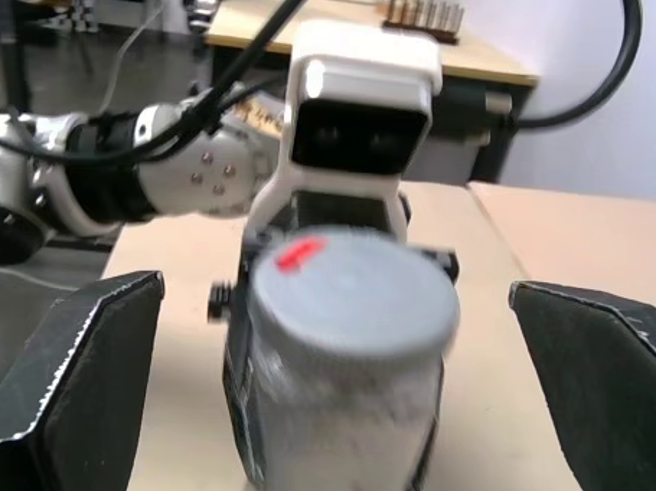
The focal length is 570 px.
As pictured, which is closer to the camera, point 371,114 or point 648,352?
point 648,352

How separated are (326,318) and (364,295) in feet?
0.041

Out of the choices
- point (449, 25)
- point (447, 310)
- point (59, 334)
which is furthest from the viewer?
point (449, 25)

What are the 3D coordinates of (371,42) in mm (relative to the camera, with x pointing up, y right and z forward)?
(65, 14, 184)

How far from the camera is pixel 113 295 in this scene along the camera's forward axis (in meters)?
0.080

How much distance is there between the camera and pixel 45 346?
6.7 centimetres

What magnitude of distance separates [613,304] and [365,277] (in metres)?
0.058

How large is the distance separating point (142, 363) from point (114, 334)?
16mm

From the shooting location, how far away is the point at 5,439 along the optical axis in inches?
2.15

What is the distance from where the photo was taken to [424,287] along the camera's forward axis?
130mm

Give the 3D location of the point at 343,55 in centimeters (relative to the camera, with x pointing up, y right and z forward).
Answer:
(5.9, 0.5, 17.7)

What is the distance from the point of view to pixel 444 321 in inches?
4.77

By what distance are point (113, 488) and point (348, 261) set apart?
2.96 inches

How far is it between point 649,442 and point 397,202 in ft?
0.499

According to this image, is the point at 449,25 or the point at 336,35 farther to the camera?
the point at 449,25

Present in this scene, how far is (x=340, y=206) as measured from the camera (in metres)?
0.205

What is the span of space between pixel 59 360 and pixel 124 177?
0.239m

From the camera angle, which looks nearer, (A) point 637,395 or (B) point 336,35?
(A) point 637,395

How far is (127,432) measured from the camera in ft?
0.265

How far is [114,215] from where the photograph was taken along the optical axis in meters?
0.303

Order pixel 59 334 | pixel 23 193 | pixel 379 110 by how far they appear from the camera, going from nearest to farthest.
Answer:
pixel 59 334
pixel 379 110
pixel 23 193

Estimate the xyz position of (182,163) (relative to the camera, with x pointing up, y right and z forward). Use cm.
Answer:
(4.0, -7.1, 27.5)

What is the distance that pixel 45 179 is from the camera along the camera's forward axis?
28.2 centimetres
